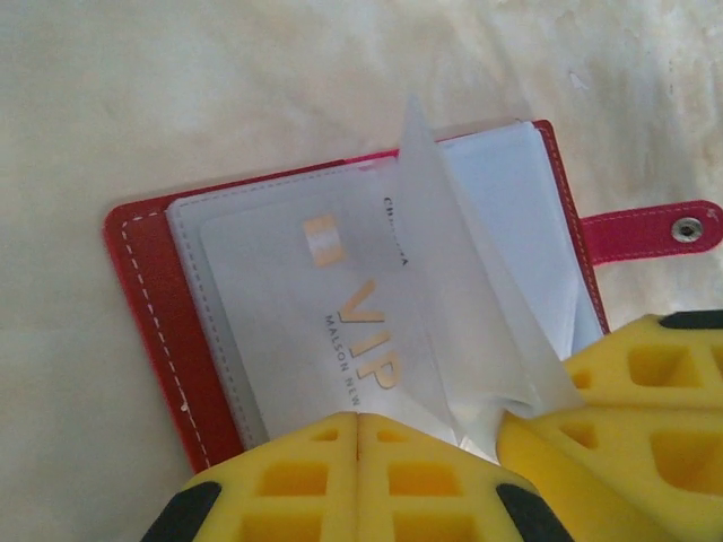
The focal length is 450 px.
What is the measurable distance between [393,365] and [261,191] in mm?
55

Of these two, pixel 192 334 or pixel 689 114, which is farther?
pixel 689 114

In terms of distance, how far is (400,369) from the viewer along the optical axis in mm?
117

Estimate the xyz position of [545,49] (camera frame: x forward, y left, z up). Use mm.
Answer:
(177, -77, 91)

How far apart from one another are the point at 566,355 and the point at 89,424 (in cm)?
14.0

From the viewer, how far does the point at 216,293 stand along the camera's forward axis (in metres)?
0.09

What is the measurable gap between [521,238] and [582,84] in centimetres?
9.8

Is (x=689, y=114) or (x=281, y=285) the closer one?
(x=281, y=285)

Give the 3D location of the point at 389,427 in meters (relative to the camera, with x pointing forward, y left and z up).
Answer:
(0.084, -0.007, -0.029)

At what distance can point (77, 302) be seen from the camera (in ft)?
0.26

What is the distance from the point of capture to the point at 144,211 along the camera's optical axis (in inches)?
3.38

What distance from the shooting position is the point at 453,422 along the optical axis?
12.2cm

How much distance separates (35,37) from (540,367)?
10.8 centimetres

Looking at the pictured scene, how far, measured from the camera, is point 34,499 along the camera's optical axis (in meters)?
0.07

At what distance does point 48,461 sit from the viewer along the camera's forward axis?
0.08 meters

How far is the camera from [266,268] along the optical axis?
0.10 meters

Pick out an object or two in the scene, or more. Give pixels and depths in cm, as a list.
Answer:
- pale credit card (328, 305): 10.7 cm
- red card holder (151, 305): 8.6 cm

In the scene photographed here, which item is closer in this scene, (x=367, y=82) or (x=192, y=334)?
(x=192, y=334)
